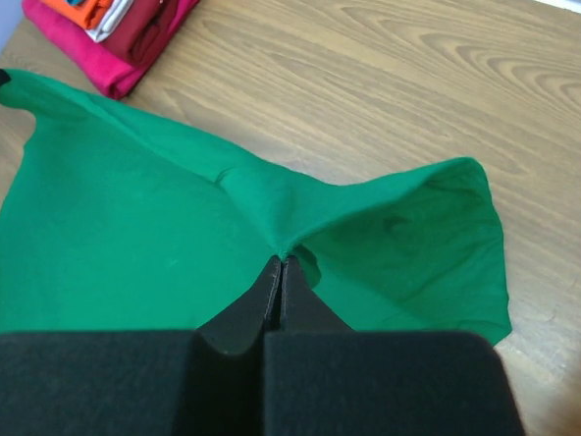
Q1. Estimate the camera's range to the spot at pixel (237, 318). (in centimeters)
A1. 9 cm

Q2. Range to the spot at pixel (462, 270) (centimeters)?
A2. 30 cm

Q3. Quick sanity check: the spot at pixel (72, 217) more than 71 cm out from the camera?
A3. No

